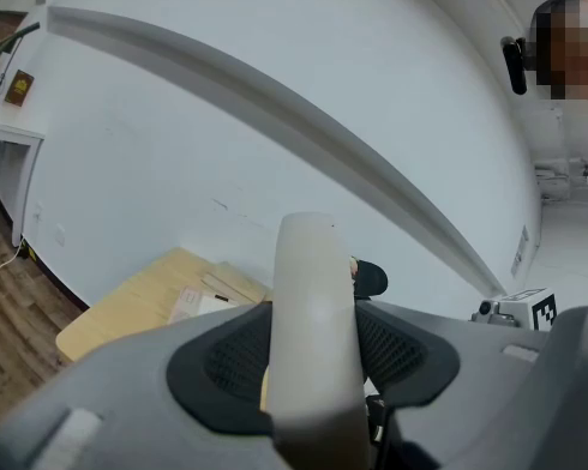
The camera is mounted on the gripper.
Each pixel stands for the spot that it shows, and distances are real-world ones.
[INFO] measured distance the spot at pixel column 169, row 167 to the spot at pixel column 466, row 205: 158.2 cm
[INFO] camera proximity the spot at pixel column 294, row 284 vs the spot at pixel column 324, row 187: the spot at pixel column 294, row 284
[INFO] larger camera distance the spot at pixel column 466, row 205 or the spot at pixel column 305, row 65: the spot at pixel column 466, row 205
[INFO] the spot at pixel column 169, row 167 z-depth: 69.3 cm
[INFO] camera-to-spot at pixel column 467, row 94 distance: 66.5 cm
